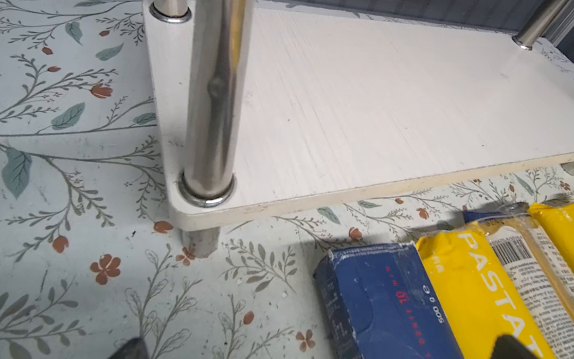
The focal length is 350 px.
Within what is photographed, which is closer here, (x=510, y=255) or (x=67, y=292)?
(x=67, y=292)

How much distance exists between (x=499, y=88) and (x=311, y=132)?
0.816 ft

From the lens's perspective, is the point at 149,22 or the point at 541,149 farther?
the point at 541,149

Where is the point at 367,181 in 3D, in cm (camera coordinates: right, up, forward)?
(5.5, -0.1, 22.8)

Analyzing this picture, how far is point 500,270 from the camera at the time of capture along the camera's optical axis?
0.259 meters

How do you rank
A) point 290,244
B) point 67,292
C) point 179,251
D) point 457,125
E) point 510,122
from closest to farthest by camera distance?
point 67,292
point 179,251
point 290,244
point 457,125
point 510,122

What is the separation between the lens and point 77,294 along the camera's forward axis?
0.707 ft

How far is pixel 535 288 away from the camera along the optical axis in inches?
10.39

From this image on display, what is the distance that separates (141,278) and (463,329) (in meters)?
0.211

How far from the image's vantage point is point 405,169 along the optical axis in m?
0.244

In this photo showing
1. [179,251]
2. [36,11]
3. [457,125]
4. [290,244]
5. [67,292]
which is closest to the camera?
[67,292]

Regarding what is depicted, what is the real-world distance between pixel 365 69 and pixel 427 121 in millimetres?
71

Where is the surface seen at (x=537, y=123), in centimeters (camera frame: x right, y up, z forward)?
(25.9, 5.4, 33.1)

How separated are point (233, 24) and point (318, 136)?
0.133 meters

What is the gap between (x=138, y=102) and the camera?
30.7cm

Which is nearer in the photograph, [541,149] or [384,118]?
[384,118]

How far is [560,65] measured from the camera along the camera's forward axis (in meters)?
0.624

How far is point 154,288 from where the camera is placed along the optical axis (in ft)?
0.742

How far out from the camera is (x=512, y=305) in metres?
0.241

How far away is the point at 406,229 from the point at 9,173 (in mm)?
293

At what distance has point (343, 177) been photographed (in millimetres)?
226

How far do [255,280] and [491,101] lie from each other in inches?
11.17

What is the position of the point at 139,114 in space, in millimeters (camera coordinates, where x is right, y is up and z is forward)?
(-121, 51, 301)
